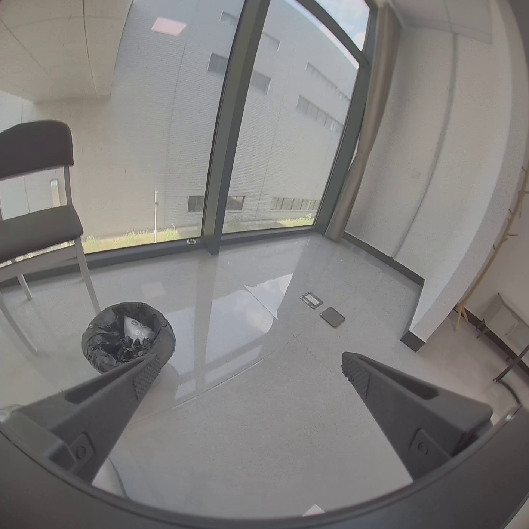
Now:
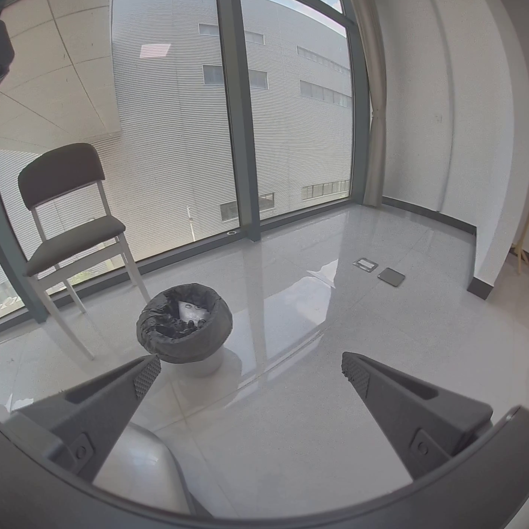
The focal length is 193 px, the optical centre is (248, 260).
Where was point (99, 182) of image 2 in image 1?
[66, 167]
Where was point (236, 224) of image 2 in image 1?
[198, 229]
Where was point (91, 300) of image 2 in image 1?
[38, 286]
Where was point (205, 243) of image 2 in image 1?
[163, 248]
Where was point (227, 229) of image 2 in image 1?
[188, 234]
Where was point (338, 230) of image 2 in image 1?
[293, 258]
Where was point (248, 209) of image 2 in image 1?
[212, 219]
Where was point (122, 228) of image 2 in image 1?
[80, 230]
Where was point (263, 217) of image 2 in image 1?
[225, 229]
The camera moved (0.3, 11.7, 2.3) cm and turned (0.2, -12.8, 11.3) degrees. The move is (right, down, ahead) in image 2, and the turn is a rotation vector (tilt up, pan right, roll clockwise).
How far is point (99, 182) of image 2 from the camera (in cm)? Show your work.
Match in image 1: (66, 167)
Lens distortion: too large to triangulate
Depth by eye ≈ 73.2 cm
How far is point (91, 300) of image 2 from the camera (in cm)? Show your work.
Match in image 1: (38, 286)
Lens distortion: too large to triangulate
Depth by eye ≈ 91.6 cm
